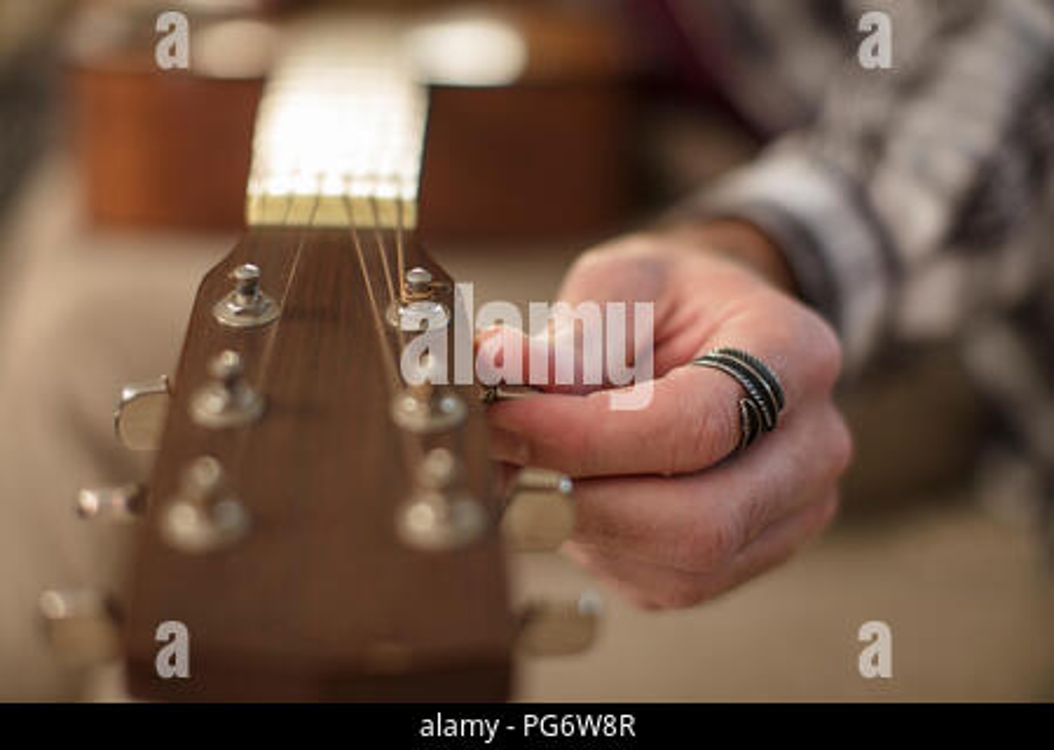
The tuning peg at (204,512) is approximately 0.6 inches in width.
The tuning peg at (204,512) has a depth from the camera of 12.7 inches.
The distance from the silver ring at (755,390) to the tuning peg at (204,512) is 5.2 inches.
